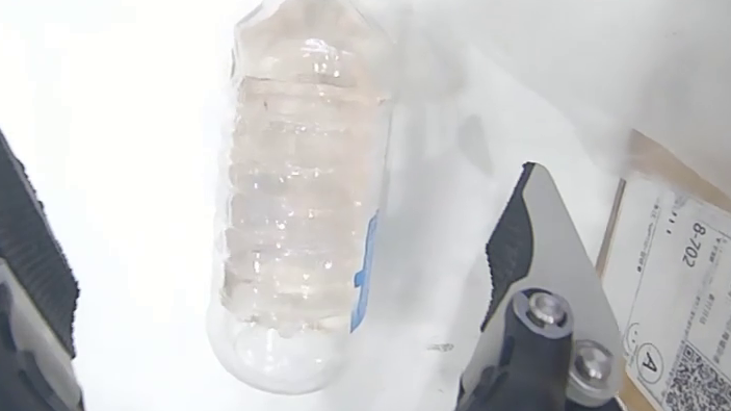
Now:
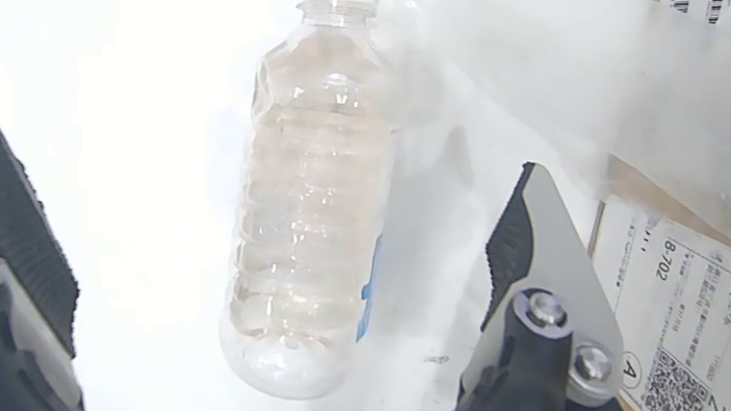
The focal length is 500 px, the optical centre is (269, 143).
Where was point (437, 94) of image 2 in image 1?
[439, 61]
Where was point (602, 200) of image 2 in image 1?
[623, 176]
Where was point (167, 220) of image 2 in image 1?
[152, 202]
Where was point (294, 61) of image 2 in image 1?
[273, 28]
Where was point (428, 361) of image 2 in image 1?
[432, 349]
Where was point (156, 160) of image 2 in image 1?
[137, 139]
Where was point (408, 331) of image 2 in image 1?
[410, 317]
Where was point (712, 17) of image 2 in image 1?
out of view
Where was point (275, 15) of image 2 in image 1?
out of view
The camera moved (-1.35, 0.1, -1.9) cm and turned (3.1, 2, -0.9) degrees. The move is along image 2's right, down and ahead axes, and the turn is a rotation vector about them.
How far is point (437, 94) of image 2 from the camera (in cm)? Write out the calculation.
Same point in image 1: (439, 61)
Lens distortion: small
Without the rotation = (439, 61) rotated by (-3.1, -2, 0.9) degrees = (420, 92)
Parallax in x = 420 - 437 = -17 px
Pixels from centre = 420 - 269 = 151 px
Depth = (focal length * move right - pixels from centre * move ahead) / parallax = (500 * (-1.35) - 151 * (-1.9)) / (-17) = (-675 - (-286.9)) / (-17) = -388.1 / (-17) = 22.8 cm
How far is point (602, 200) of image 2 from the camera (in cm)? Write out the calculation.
Same point in image 1: (623, 176)
Lens distortion: too large to triangulate
Estimated depth ≈ 23.9 cm
